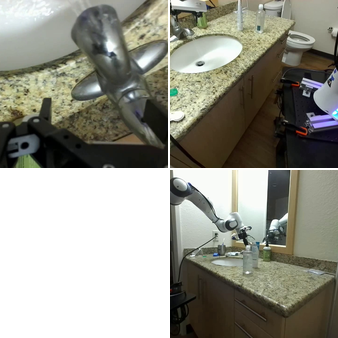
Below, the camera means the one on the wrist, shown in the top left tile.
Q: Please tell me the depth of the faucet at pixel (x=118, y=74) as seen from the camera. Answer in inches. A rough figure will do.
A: 7 inches
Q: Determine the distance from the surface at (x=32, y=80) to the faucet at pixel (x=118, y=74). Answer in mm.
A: 128 millimetres
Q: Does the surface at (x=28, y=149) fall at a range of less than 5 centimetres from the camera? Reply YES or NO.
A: NO
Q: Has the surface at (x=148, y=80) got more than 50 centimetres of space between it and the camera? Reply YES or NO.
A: NO
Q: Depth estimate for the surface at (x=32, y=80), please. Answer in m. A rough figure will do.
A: 0.24 metres
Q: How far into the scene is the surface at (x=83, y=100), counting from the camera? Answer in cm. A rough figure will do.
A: 29 centimetres
